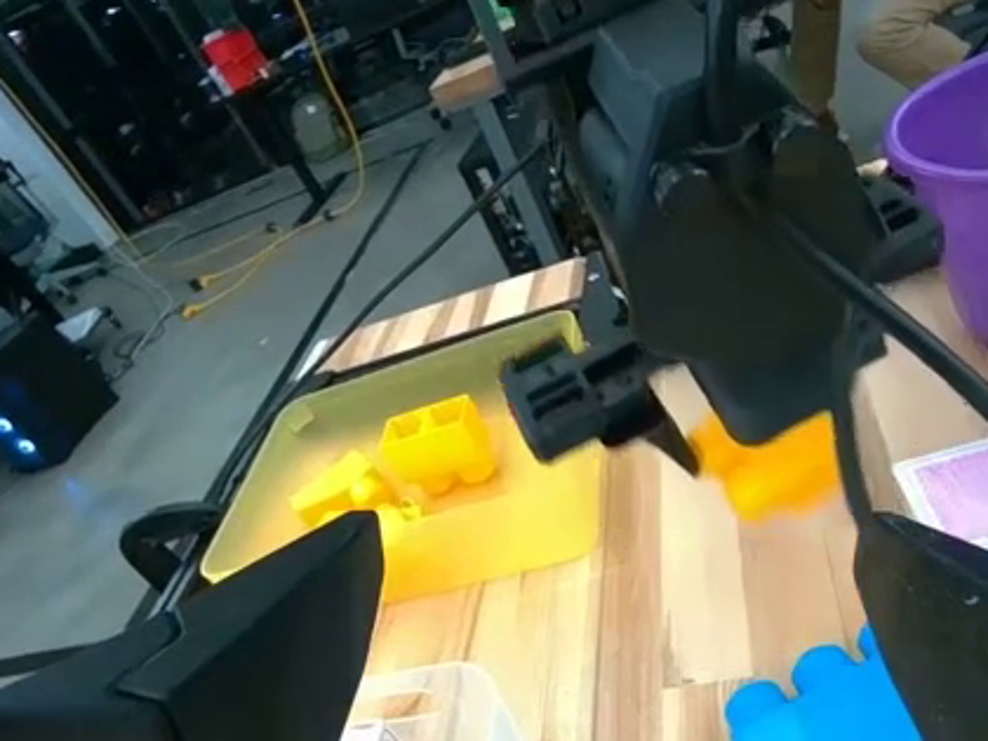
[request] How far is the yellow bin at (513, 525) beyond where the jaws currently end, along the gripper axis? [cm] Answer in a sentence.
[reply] That'd be 29.0 cm.
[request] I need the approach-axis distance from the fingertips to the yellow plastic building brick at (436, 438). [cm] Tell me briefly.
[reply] Approx. 38.4 cm.
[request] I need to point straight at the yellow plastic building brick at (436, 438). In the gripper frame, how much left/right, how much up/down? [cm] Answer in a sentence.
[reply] It's 9.4 cm to the left and 13.3 cm down.
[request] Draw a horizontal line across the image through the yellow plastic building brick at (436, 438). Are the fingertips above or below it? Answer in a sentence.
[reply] The fingertips appear below the yellow plastic building brick at (436, 438) in the image.
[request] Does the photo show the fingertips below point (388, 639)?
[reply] No.
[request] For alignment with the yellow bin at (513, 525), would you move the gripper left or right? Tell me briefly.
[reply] left
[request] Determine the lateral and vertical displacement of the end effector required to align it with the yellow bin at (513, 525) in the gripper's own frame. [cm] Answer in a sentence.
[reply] To line the gripper up with the yellow bin at (513, 525) in its own frame, it should move 3.6 cm to the left and 14.9 cm down.
